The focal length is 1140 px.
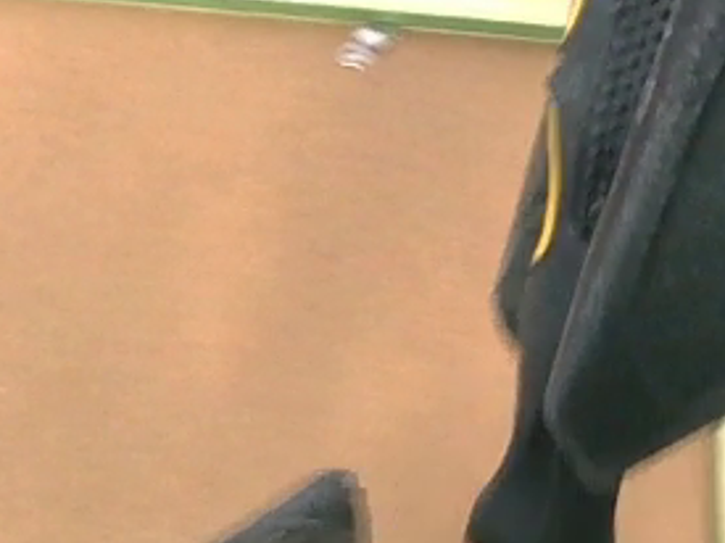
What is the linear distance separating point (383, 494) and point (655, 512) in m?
0.08

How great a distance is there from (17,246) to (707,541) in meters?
0.21

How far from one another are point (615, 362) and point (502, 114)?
0.26 m

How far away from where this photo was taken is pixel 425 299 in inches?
13.38

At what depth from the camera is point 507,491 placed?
0.444ft

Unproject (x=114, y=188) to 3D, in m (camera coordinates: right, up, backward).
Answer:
(-0.069, 0.023, -0.358)

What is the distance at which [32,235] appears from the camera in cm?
35.3

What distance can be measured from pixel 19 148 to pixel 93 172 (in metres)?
0.02

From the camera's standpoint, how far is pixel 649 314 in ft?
0.38

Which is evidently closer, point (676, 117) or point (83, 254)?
point (676, 117)

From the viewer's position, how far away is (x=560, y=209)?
13.0cm

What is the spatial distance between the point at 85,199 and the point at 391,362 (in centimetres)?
10.1

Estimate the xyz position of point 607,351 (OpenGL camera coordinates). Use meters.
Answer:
(0.026, -0.008, -0.117)

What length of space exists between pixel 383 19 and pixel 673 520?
18.3 cm

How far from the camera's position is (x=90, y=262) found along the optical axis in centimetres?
34.9

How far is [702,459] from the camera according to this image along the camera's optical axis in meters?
0.32

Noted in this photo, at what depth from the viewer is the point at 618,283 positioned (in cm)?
11.5

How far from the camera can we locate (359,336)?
336 mm

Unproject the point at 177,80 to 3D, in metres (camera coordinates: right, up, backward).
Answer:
(-0.053, 0.057, -0.373)
